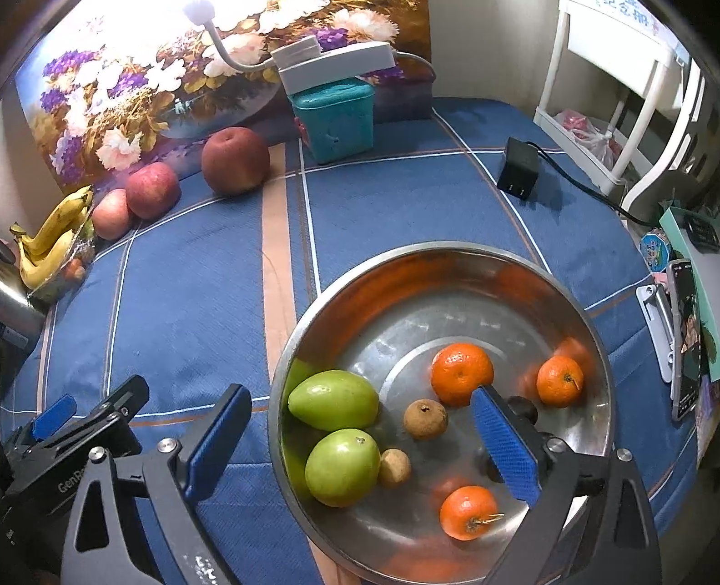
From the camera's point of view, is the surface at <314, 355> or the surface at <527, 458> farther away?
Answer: the surface at <314, 355>
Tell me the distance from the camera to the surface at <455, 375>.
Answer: 14.7 centimetres
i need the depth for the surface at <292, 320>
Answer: 20.4 centimetres
